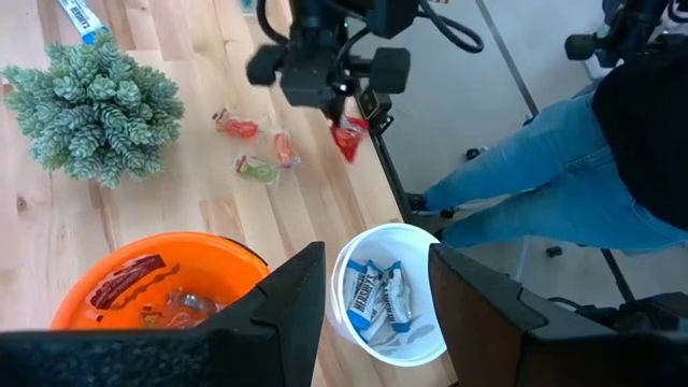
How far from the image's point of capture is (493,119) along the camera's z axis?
2003 millimetres

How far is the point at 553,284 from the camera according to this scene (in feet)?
5.54

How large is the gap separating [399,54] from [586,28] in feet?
10.73

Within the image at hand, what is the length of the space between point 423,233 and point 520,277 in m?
1.46

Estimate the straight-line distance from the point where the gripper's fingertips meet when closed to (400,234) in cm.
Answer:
30.2

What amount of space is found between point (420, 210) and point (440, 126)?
1.862 feet

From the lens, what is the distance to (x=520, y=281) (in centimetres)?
161.3

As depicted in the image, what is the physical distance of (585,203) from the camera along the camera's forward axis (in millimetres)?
843

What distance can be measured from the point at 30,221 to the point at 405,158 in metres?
1.47

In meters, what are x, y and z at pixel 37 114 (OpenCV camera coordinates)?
(-0.279, -0.074, 0.310)

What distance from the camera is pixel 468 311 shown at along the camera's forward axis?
7.9 centimetres

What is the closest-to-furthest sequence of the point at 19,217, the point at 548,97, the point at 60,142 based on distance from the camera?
the point at 60,142, the point at 19,217, the point at 548,97

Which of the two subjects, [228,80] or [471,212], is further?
[471,212]

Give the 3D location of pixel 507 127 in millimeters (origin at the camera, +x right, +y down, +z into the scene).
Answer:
(941, -406, 2028)

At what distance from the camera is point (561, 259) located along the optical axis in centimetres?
176.0

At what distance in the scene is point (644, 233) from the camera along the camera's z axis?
2.548ft

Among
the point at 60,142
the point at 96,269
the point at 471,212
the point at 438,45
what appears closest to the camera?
the point at 96,269

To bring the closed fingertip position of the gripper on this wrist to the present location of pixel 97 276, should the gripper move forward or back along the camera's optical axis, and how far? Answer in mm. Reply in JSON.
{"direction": "forward", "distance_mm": 152}

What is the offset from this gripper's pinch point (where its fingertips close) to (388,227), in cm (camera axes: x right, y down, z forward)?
(3.5, 1.4, 27.4)

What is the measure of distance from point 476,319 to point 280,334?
4.3 centimetres

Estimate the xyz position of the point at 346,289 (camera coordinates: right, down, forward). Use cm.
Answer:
(0.0, 11.7, 43.9)

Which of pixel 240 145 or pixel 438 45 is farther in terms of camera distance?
pixel 438 45

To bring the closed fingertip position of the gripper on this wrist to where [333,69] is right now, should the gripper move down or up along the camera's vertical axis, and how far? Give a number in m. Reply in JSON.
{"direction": "up", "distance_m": 0.147}

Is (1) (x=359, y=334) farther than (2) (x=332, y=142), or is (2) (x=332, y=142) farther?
(2) (x=332, y=142)

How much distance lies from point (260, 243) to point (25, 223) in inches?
9.68

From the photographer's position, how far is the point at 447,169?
174.8cm

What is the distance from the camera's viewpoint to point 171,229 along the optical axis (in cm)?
41.3
